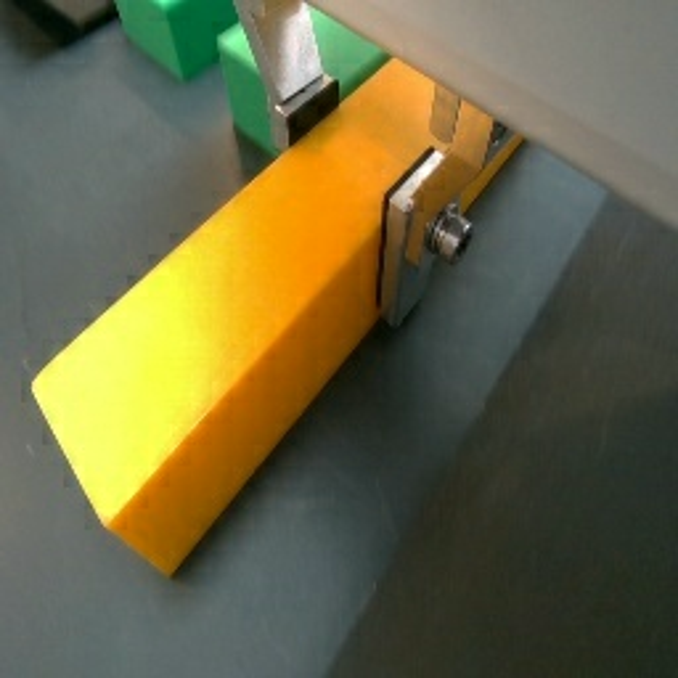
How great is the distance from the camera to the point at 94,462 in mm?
87

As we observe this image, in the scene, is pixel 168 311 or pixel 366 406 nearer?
pixel 168 311

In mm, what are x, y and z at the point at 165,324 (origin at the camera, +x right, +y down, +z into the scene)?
(-41, -3, 101)

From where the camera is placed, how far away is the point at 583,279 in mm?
129

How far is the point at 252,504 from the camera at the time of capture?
120 mm

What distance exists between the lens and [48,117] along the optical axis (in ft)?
0.689

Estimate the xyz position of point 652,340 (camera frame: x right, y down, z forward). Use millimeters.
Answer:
(74, 0, 94)

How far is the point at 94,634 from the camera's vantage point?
0.107 metres

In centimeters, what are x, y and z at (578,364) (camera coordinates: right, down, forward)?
(6.3, 0.5, 10.5)

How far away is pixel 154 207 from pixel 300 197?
3.55 inches

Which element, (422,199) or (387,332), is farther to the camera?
(387,332)

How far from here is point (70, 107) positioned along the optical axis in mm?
214

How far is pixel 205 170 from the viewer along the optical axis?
7.32 inches

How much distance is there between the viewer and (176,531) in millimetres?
101

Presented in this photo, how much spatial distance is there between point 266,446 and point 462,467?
0.054 meters

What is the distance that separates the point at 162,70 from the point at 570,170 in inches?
8.24

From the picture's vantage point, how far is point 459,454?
113mm

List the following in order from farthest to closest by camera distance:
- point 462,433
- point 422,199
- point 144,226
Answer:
point 144,226 → point 462,433 → point 422,199

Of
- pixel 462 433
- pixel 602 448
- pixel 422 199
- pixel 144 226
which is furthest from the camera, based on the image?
pixel 144 226

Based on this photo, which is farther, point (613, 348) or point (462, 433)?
point (462, 433)

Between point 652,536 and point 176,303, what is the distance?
4.08 inches

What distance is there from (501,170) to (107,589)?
183 mm

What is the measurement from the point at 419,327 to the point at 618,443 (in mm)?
70
